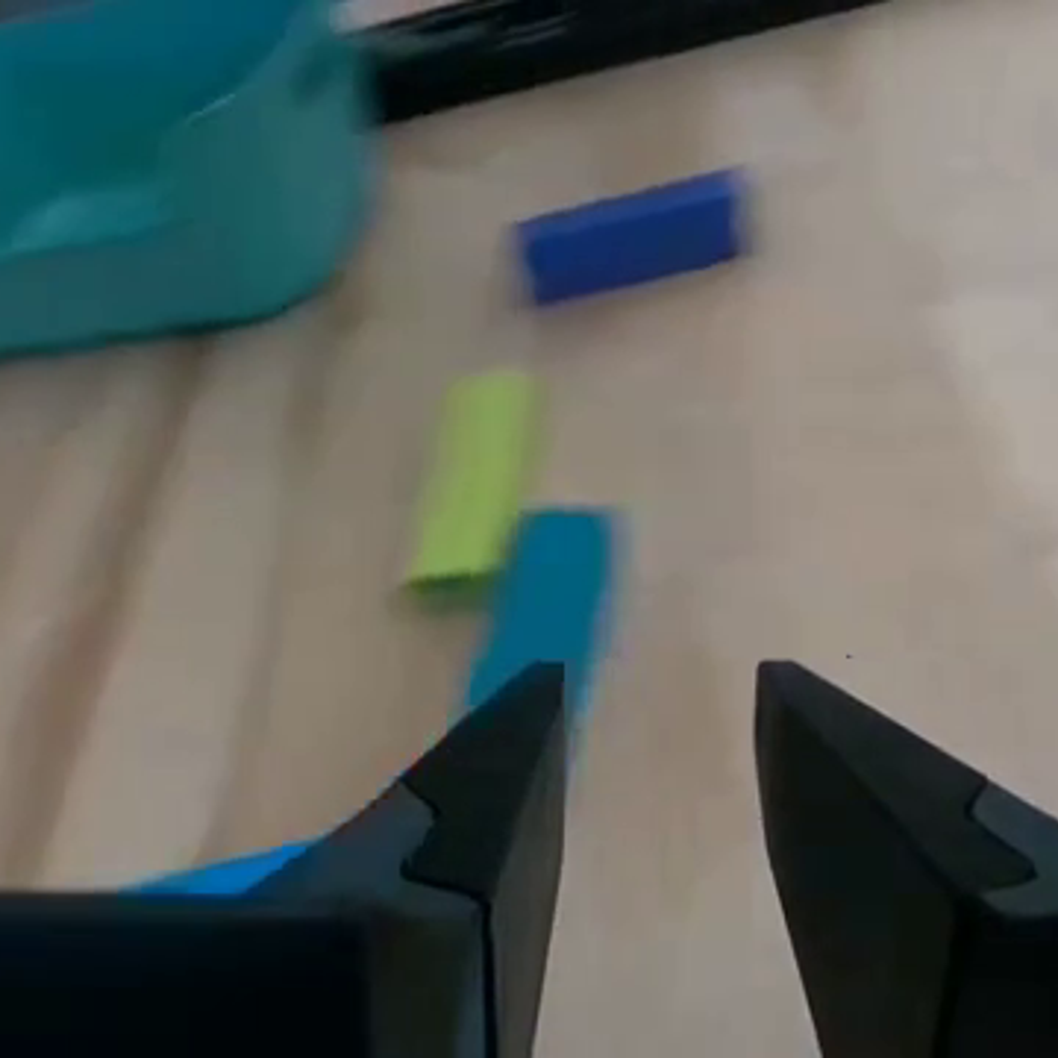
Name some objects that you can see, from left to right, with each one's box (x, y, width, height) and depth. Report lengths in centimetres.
1. lime green block: [409, 370, 129, 224]; 24.7 cm
2. bright blue object: [464, 508, 153, 209]; 21.9 cm
3. bright blue object: [517, 170, 227, 136]; 30.2 cm

